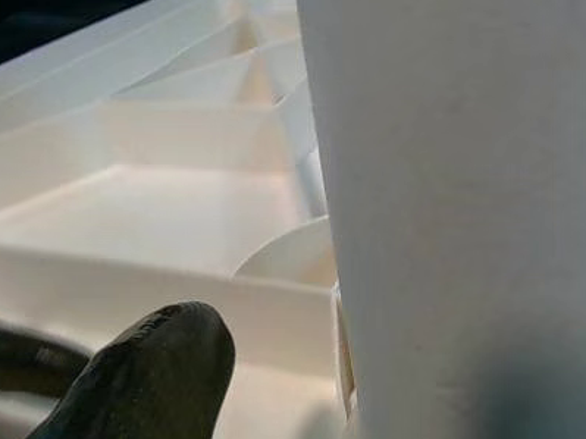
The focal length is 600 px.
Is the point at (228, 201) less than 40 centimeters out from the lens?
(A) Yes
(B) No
(A) Yes
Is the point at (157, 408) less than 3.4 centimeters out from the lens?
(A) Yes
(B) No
(B) No
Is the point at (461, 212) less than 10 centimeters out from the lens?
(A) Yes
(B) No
(A) Yes
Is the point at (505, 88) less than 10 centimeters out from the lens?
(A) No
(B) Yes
(B) Yes
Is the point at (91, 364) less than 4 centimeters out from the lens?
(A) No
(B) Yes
(A) No
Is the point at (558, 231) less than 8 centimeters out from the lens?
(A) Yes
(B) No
(A) Yes
